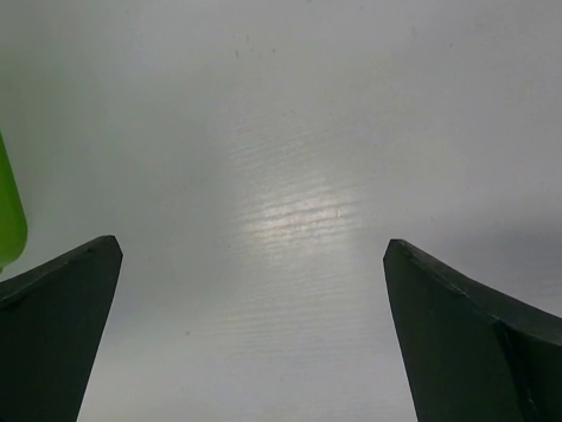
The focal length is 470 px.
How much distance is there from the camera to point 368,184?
29.5 cm

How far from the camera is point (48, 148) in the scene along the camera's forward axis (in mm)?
392

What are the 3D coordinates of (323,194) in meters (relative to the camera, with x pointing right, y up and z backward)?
(0.027, 0.011, -0.305)

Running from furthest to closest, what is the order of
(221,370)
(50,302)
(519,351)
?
1. (221,370)
2. (50,302)
3. (519,351)

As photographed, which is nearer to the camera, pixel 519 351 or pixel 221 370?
pixel 519 351

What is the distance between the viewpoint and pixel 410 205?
286 millimetres

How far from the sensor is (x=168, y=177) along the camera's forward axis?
0.35 metres

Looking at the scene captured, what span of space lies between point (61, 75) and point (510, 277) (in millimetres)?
373

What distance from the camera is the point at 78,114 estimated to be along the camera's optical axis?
37.9cm

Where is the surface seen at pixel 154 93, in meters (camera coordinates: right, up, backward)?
(-0.098, 0.091, -0.353)

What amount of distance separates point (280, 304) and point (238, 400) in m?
0.07

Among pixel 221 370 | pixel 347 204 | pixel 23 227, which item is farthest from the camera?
pixel 23 227

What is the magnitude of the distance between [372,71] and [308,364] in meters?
0.19

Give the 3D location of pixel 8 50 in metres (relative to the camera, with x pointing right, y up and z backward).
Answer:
(-0.250, 0.147, -0.410)

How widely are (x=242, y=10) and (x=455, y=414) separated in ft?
0.99

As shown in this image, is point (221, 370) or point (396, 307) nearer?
point (396, 307)

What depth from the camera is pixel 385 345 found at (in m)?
0.29

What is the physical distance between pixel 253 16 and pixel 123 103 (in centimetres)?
12.4

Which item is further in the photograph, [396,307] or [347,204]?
[347,204]

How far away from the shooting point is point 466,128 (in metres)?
0.28

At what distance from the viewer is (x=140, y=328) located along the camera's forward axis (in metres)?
0.36

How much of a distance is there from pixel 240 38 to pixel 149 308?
21.1 centimetres

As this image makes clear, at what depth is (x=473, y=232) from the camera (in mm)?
274
